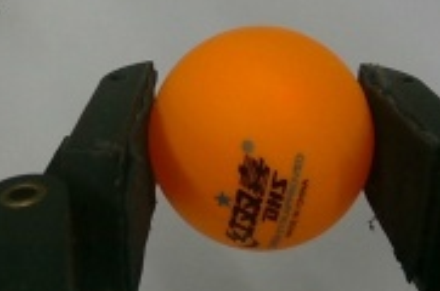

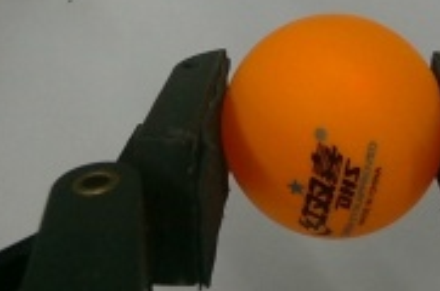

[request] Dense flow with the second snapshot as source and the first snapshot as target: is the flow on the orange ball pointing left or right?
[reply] left
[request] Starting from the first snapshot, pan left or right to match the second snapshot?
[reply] left
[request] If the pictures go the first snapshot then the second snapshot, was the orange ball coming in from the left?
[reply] yes
